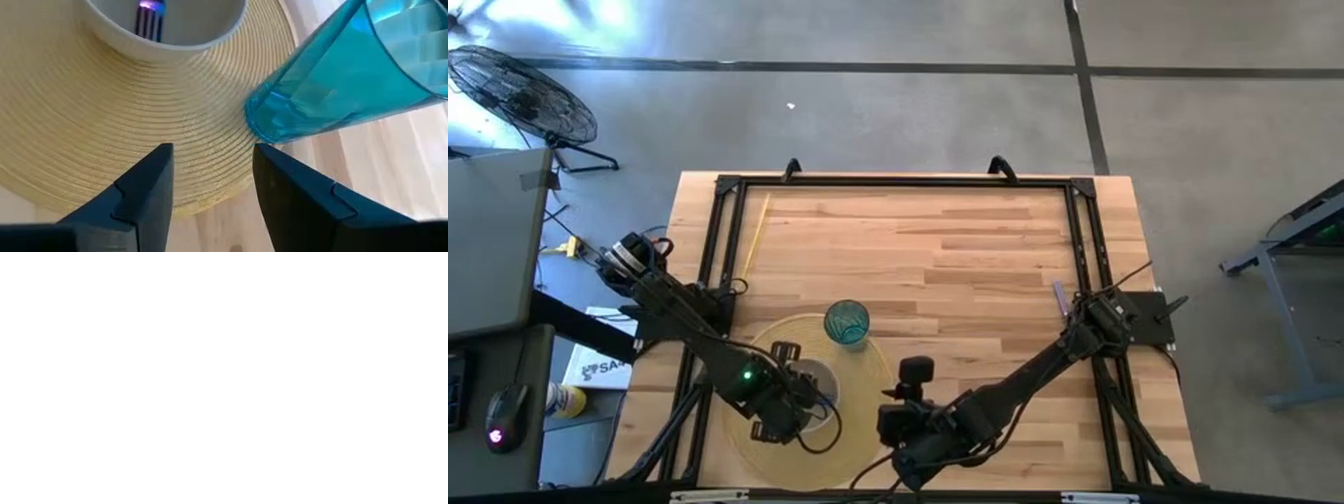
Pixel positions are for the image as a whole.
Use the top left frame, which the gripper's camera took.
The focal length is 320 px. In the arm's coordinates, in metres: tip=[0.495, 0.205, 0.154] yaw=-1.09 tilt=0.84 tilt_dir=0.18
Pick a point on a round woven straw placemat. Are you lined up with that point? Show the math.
Round woven straw placemat: at (18, 110)
Spot straight below the gripper: (137, 204)
Gap right in the picture ≈ -0.095 m
Gap up in the picture ≈ 0.062 m
Picture right, in the arm's axes = (cos(yaw), sin(yaw)) = (cos(-1.09), sin(-1.09)) = (0.462, -0.887)
Picture up, in the arm's axes = (-sin(yaw), cos(yaw)) = (0.887, 0.462)
Move = gap right · picture right + gap up · picture up = -0.095 · (0.462, -0.887) + 0.062 · (0.887, 0.462) = (0.011, 0.113) m
New position = tip + move = (0.495, 0.205) + (0.011, 0.113) = (0.506, 0.318) m
Distance to move = √(0.011² + 0.113²) = 0.114 m
Lined up (within 0.02 m)? 0.114 ≥ 0.02, so no
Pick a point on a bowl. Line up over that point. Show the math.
Bowl: at (202, 18)
Spot straight below the gripper: (137, 204)
Gap right in the picture ≈ 0.044 m
Gap up in the picture ≈ 0.166 m
Picture right, in the arm's axes = (cos(yaw), sin(yaw)) = (cos(-1.09), sin(-1.09)) = (0.462, -0.887)
Picture up, in the arm's axes = (-sin(yaw), cos(yaw)) = (0.887, 0.462)
Move = gap right · picture right + gap up · picture up = 0.044 · (0.462, -0.887) + 0.166 · (0.887, 0.462) = (0.168, 0.038) m
New position = tip + move = (0.495, 0.205) + (0.168, 0.038) = (0.663, 0.243) m
Distance to move = √(0.168² + 0.038²) = 0.172 m
Lined up before moving (within 0.02 m)? 0.172 ≥ 0.02, so no
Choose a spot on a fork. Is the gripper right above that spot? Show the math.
Fork: at (150, 8)
Spot straight below the gripper: (137, 204)
Gap right in the picture ≈ -0.006 m (measured parallel to the ground, though from here the point appears right of the landing spot)
Gap up in the picture ≈ 0.161 m
Picture right, in the arm's axes = (cos(yaw), sin(yaw)) = (cos(-1.09), sin(-1.09)) = (0.462, -0.887)
Picture up, in the arm's axes = (-sin(yaw), cos(yaw)) = (0.887, 0.462)
Move = gap right · picture right + gap up · picture up = -0.006 · (0.462, -0.887) + 0.161 · (0.887, 0.462) = (0.140, 0.080) m
New position = tip + move = (0.495, 0.205) + (0.140, 0.080) = (0.635, 0.285) m
Distance to move = √(0.140² + 0.080²) = 0.161 m
Lined up (within 0.02 m)? 0.161 ≥ 0.02, so no
